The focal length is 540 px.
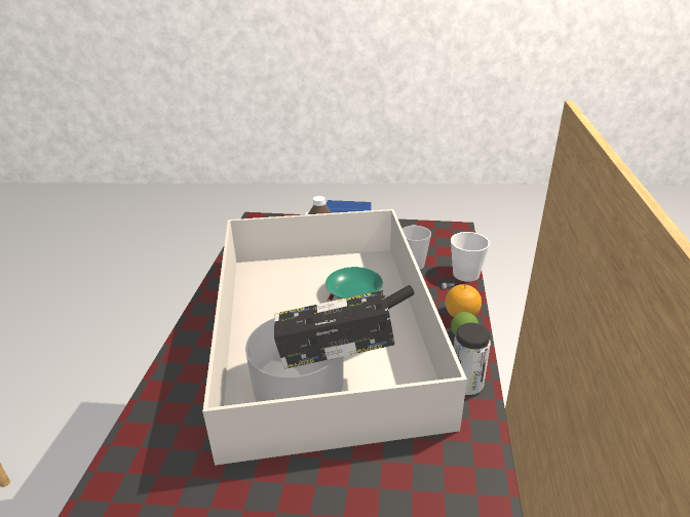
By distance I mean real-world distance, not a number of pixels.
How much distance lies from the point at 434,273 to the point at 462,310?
0.211m

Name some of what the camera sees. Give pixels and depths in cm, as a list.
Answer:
- jar [472, 354]: 91.8 cm
- cup [468, 260]: 124.2 cm
- box [333, 329]: 89.9 cm

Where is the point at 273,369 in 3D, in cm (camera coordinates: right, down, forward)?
(-13.3, 21.0, 104.0)

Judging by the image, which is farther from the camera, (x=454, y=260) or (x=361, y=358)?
(x=454, y=260)

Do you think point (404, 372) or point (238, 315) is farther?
point (238, 315)

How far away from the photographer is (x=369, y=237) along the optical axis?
137.9 cm

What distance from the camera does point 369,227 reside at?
4.472ft

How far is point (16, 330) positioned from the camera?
249.5cm

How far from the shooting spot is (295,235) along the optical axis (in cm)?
135.1

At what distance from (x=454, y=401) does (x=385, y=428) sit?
0.392ft

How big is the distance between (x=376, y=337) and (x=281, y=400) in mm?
191

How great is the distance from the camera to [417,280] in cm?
111.6

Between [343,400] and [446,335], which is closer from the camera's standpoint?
[343,400]

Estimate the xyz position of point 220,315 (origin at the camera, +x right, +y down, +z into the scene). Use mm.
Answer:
(-227, 104, 1019)

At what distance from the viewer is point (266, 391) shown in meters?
0.929

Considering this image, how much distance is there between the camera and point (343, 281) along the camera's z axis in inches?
50.17

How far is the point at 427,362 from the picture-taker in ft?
3.438

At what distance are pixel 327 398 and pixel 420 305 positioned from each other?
0.352 meters
